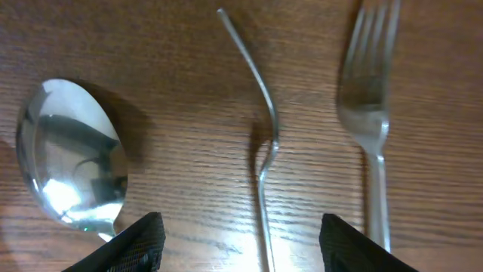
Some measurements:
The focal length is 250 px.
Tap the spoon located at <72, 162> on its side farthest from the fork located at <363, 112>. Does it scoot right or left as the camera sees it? Right
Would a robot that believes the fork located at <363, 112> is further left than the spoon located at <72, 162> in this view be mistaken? Yes
